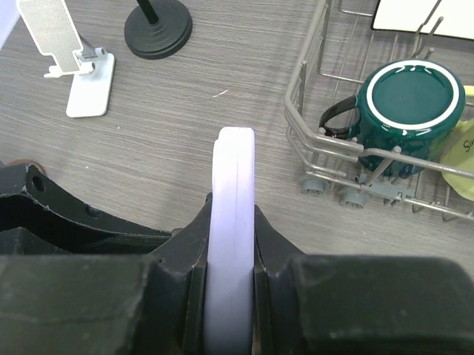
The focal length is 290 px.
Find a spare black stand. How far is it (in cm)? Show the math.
Location: (158, 29)
Endpoints: (124, 29), (192, 29)
Size in the image = 192 - 124 = 68 px
True size ≈ 11.1 cm
Distance from the camera = focal length · true size / size in the image = 290 · 11.1 / 68 = 47.3 cm
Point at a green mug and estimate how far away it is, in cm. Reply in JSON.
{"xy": [410, 92], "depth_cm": 24.3}
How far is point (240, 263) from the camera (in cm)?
8.5
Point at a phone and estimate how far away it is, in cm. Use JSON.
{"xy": [234, 163], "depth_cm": 10.0}
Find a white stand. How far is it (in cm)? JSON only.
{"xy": [74, 55], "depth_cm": 39.1}
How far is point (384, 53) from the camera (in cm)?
39.1
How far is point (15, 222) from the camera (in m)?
0.125
